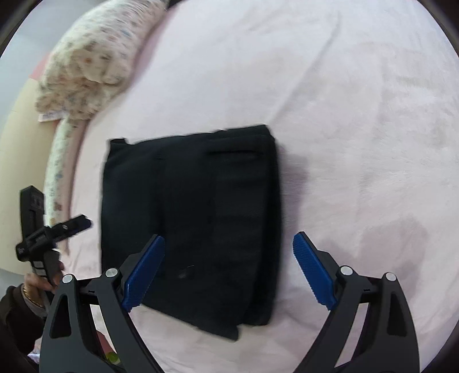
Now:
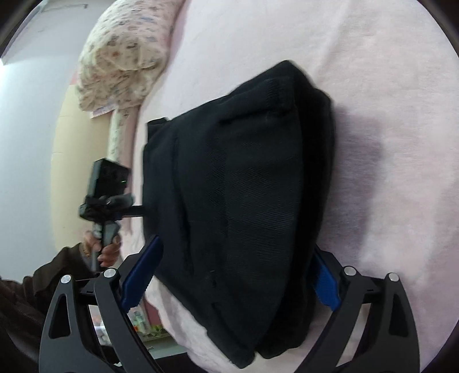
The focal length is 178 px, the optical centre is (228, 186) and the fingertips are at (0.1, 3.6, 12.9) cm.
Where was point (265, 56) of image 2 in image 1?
[230, 102]
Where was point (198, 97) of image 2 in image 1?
[162, 125]
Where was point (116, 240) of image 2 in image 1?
[60, 267]
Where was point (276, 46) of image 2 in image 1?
[241, 95]
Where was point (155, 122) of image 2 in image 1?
[117, 143]
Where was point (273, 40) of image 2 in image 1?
[240, 89]
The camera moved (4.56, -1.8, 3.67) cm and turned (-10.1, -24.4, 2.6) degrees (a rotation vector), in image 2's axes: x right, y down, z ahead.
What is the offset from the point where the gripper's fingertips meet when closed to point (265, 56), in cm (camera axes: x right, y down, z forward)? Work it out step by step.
In image 1: (230, 102)
Lens distortion: too large to triangulate
Depth ~ 14.0 cm
Right of the camera ~ 3.8 cm
Down from the camera ~ -13.1 cm
Offset = (right, down, depth) - fingertips = (3.8, -13.1, 14.0) - (0.1, 3.6, 12.9) = (3.7, -16.7, 1.1) cm
Between the fingers? no
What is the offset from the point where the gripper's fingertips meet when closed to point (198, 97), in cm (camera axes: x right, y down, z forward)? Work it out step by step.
In image 1: (162, 125)
Lens distortion: too large to triangulate
Depth ~ 24.5 cm
Right of the camera ~ -4.6 cm
Down from the camera ~ -13.8 cm
Offset = (right, down, depth) - fingertips = (-4.6, -13.8, 24.5) - (0.1, 3.6, 12.9) = (-4.7, -17.4, 11.6) cm
Between the fingers? no
